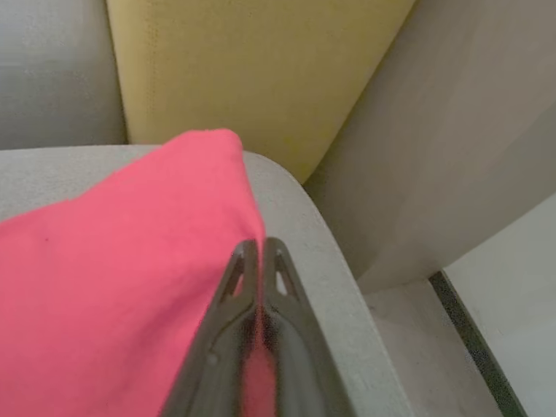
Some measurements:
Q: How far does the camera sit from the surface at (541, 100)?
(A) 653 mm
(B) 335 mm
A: (B)
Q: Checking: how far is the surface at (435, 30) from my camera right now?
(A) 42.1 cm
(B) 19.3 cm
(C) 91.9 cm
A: (A)
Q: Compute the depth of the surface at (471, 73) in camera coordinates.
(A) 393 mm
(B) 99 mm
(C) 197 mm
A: (A)
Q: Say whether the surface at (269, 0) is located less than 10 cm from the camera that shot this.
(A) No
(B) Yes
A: (A)
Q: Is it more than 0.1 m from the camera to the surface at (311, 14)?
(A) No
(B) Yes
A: (B)
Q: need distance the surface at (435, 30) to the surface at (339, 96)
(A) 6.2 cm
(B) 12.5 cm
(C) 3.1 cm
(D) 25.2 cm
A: (B)
